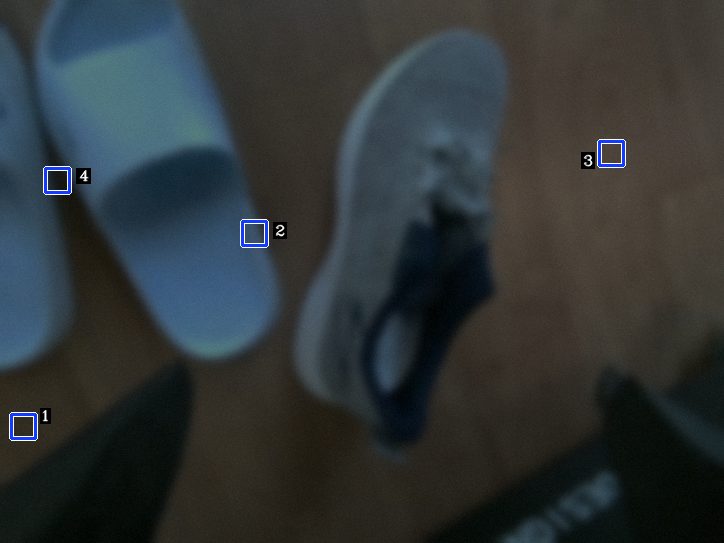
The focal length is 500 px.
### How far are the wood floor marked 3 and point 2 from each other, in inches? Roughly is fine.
Around 12 in.

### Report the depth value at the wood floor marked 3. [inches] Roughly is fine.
Close to 17 in.

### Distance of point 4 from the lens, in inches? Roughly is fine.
Roughly 12 in from the viewpoint.

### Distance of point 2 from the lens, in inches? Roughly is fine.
About 12 in.

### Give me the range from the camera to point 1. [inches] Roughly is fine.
12 in.

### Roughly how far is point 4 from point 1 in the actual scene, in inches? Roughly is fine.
Around 6 in.

